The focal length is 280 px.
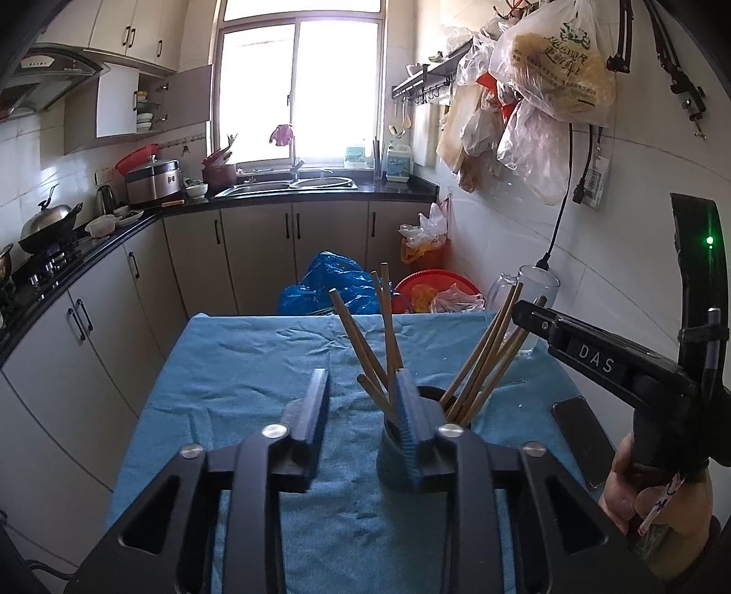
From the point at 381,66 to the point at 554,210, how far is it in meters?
1.578

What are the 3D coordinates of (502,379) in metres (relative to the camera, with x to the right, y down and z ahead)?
(0.226, 0.122, 0.408)

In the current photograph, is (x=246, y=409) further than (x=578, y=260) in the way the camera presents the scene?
No

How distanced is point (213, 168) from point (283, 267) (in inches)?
30.71

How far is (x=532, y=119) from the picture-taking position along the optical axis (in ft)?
1.510

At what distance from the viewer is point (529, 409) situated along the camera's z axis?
0.357 metres

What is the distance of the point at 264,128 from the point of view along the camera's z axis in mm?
1545

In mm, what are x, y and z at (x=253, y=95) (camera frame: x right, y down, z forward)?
(-743, -1412, 1396)

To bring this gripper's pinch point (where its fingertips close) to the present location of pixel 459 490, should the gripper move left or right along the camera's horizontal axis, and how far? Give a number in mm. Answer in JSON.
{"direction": "right", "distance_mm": 23}

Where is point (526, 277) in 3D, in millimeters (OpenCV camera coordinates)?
(266, -45, 405)

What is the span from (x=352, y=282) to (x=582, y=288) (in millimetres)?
624

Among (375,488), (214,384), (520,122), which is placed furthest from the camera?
(520,122)

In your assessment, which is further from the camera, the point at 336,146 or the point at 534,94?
the point at 336,146

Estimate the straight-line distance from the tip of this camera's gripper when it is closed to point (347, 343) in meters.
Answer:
0.347

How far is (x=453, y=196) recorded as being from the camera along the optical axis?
3.721 ft

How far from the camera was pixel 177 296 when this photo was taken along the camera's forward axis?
1.398 m

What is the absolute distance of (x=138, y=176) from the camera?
98.5cm

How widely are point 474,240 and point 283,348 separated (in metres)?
0.848

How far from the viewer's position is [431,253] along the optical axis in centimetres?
120.3

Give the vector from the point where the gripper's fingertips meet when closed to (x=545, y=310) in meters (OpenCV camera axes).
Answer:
(0.118, -0.031, 0.025)

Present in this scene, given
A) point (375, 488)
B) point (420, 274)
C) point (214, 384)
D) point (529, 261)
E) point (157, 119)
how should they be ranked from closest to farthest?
point (375, 488), point (214, 384), point (529, 261), point (420, 274), point (157, 119)

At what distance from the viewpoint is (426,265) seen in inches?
48.63

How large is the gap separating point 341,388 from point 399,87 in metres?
1.654

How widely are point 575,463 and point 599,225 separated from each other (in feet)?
1.545

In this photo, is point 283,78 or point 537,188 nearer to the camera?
point 537,188

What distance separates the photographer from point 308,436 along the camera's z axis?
0.080 meters

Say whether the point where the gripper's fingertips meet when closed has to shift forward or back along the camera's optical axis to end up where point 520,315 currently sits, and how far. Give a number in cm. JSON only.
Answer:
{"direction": "forward", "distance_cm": 5.0}
